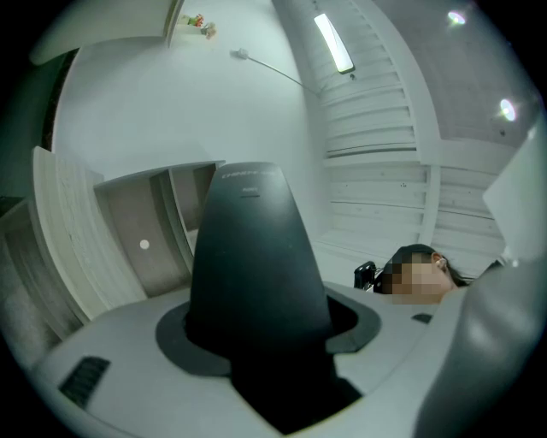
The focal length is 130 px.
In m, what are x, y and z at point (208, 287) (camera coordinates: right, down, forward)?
(-0.038, 0.040, 0.066)

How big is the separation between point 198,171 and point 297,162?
88.6cm

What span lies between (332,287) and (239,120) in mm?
1012

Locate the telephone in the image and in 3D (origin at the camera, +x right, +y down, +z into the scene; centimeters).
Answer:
(249, 256), at (-1.5, 2.3, 7.9)

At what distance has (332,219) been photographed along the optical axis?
182.4cm

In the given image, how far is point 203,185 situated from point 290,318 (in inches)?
29.06

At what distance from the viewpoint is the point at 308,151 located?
1.267 metres

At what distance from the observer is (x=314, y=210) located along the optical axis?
1.456m

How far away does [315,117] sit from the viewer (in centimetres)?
131.2

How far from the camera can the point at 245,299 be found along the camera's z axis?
6.4 cm

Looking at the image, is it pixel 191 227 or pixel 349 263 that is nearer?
pixel 191 227

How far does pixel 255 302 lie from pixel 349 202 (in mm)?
1862

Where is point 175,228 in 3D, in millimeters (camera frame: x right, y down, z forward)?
(-491, 48, 565)

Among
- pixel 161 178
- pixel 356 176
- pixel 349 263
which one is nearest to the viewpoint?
pixel 161 178

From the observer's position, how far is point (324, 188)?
1.568 metres

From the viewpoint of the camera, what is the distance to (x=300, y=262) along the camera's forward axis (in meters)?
0.081

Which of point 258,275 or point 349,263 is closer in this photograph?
point 258,275

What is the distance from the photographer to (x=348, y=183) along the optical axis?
4.968 ft
